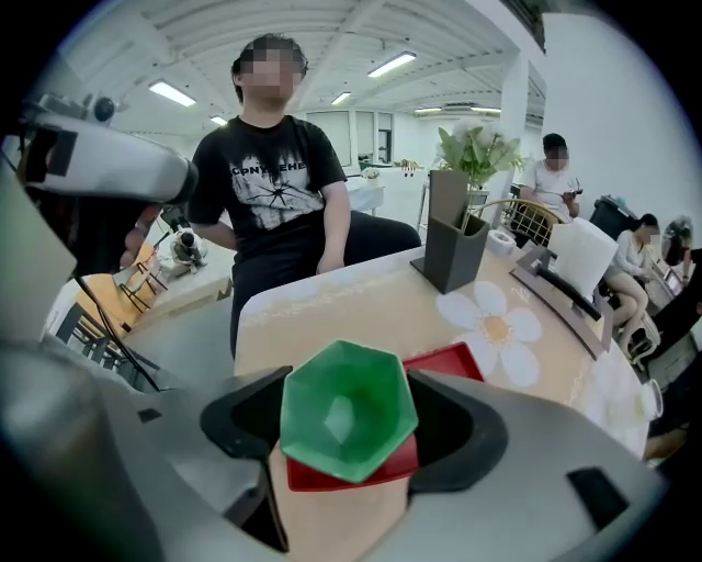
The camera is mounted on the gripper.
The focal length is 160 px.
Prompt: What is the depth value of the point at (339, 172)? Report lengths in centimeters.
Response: 51.3 cm

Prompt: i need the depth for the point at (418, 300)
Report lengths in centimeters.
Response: 22.6 cm

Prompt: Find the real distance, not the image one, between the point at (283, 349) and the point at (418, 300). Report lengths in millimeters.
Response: 192 mm

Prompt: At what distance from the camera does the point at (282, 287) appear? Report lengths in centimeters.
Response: 26.7 cm

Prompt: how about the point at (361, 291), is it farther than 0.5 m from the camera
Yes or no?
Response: no

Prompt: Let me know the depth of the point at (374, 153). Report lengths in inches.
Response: 156.2 in

